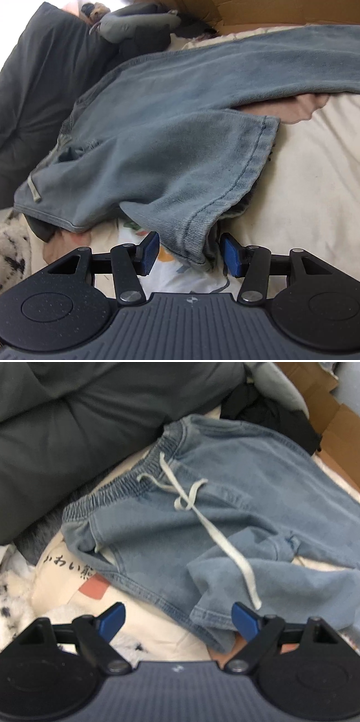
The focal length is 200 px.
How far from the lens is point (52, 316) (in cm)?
4.0

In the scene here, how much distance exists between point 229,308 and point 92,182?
26.9 centimetres

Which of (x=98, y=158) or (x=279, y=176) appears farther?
(x=98, y=158)

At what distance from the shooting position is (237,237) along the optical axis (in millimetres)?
166

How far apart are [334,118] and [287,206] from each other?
114 millimetres

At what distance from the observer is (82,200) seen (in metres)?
0.282

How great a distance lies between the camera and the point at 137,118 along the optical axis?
1.187ft

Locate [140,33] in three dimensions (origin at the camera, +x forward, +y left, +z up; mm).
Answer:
(465, 115, 406)

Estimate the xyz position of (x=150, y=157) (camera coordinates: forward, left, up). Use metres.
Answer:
(0.235, 0.034, 0.026)

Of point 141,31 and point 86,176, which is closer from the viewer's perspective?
point 86,176

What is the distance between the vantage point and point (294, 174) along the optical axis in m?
0.169

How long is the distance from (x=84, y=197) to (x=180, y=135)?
0.550ft

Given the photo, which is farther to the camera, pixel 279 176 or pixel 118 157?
pixel 118 157

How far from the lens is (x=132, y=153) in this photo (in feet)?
0.789

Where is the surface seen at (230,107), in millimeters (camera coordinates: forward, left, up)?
(256, -65, 95)

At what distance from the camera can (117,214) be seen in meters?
0.253

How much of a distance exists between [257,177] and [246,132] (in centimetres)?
5.5

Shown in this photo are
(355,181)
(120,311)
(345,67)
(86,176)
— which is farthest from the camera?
(86,176)

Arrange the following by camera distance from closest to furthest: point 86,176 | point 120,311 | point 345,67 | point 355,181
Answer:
point 120,311
point 355,181
point 345,67
point 86,176

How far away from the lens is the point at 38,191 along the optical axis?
0.326 metres

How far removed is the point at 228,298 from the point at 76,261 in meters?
0.066

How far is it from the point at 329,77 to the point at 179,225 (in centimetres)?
24.9

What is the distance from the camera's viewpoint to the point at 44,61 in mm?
478
